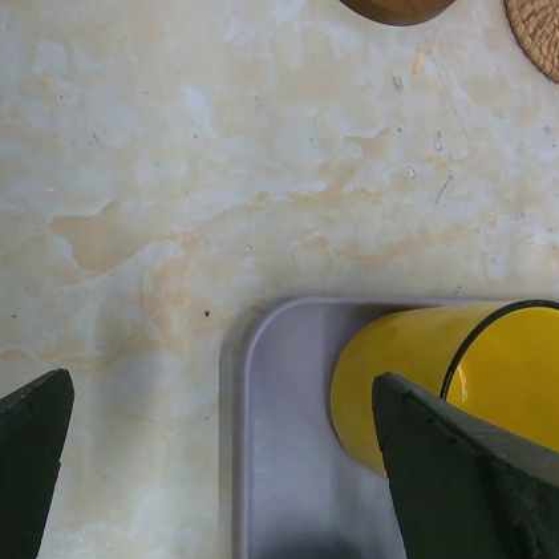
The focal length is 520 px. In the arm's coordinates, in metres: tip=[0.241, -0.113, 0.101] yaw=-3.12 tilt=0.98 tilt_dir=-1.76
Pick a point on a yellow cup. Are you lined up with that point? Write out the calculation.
Yellow cup: pixel (526, 365)
Where the gripper would land if it went straight down: (166, 377)
Offset right in the picture ~ 0.149 m
Offset up in the picture ~ 0.005 m
Picture right, in the arm's axes = (cos(yaw), sin(yaw)) = (cos(-3.12), sin(-3.12)) = (-1.000, -0.022)
Picture up, in the arm's axes = (-sin(yaw), cos(yaw)) = (0.022, -1.000)
Move = offset right * picture right + offset up * picture up = 0.149 * (-1.000, -0.022) + 0.005 * (0.022, -1.000) = (-0.149, -0.008) m
Target = tip + move = (0.241, -0.113) + (-0.149, -0.008) = (0.092, -0.121) m
Distance to move = sqrt((-0.149)**2 + (-0.008)**2) = 0.149 m
Lined up (within 0.02 m)? 0.149 >= 0.02, so no
